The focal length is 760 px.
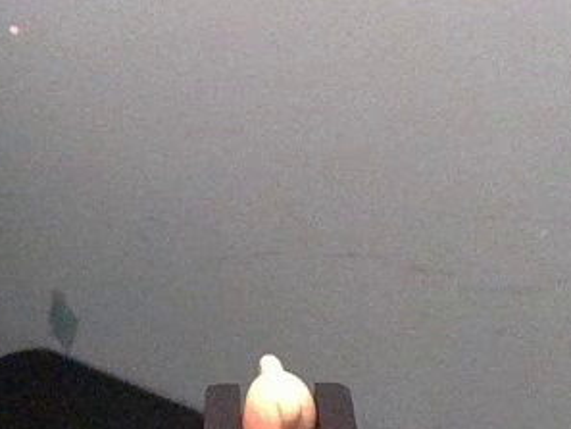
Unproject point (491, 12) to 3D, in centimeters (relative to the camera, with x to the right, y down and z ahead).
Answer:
(10.8, -10.7, 40.0)

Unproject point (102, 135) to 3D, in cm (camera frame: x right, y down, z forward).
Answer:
(-16.6, -7.2, 67.9)

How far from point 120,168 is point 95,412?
0.793ft

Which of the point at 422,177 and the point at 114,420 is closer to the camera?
the point at 422,177

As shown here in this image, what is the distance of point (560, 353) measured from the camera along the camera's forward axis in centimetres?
44.0

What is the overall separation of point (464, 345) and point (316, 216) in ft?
0.425

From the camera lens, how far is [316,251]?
543 millimetres

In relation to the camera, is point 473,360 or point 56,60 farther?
point 56,60

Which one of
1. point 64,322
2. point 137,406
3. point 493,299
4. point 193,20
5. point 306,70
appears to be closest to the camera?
point 493,299

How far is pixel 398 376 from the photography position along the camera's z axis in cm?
52.9

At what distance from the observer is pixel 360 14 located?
0.454 metres

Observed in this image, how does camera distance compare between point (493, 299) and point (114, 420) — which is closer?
point (493, 299)

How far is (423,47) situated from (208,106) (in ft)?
0.639

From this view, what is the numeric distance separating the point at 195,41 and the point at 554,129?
0.274m

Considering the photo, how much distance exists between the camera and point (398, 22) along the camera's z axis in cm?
43.8

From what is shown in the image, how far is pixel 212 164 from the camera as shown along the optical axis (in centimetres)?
59.0

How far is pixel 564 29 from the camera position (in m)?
0.378

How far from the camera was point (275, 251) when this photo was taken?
57.1cm

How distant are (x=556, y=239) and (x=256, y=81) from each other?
8.92 inches

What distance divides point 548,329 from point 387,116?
0.504ft

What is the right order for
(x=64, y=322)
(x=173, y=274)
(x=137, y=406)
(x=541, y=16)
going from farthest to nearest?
(x=64, y=322) → (x=137, y=406) → (x=173, y=274) → (x=541, y=16)

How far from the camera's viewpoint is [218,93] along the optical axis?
559 millimetres

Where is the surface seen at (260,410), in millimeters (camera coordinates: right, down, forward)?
(-5, 38, 148)
